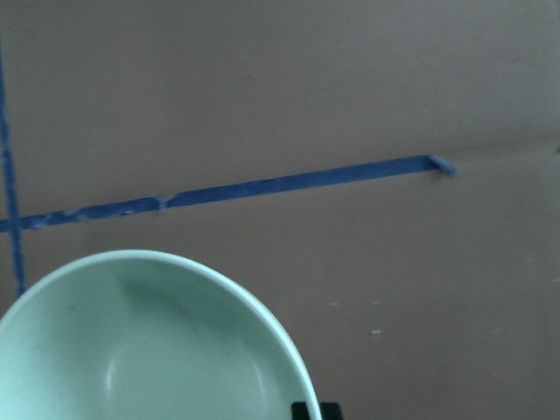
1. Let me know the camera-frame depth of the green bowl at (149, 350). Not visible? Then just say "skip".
194mm
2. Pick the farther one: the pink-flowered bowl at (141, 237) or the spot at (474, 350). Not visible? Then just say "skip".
skip
